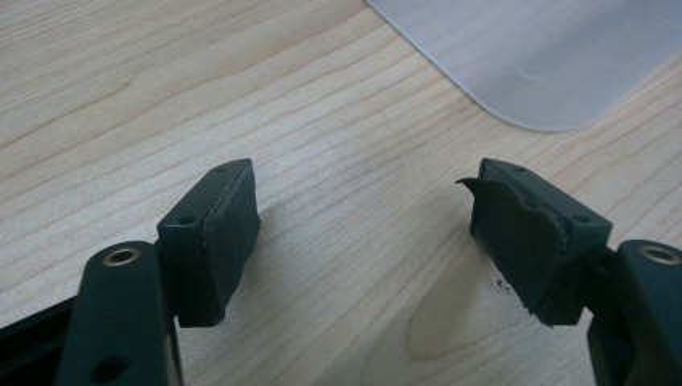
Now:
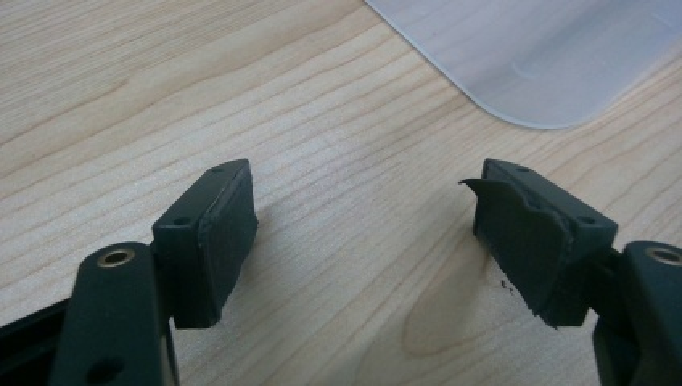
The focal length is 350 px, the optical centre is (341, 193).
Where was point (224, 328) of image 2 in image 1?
[227, 331]
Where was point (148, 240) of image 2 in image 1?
[153, 239]
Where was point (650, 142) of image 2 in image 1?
[654, 145]
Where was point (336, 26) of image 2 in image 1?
[340, 28]
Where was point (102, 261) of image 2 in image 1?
[108, 259]
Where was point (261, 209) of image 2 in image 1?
[264, 212]
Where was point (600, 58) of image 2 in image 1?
[604, 61]
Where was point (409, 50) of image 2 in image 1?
[413, 52]
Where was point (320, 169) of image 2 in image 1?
[324, 172]
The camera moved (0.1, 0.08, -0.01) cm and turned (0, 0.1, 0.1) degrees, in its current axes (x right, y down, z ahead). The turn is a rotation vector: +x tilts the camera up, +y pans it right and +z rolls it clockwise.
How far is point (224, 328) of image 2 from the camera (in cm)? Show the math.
Match in image 1: (227, 331)
Lens distortion: small
Corrected for the turn = (227, 331) rotated by (0, -0.1, -0.1) degrees = (227, 331)
Disparity in x = 227 − 224 = 3 px, too small to triangulate
Estimated depth ≈ 9.5 cm
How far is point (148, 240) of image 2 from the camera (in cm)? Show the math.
Match in image 1: (153, 239)
Lens distortion: small
Corrected for the turn = (153, 239) rotated by (0, -0.1, -0.1) degrees = (152, 239)
Disparity in x = 152 − 148 = 4 px, too small to triangulate
Estimated depth ≈ 10.5 cm
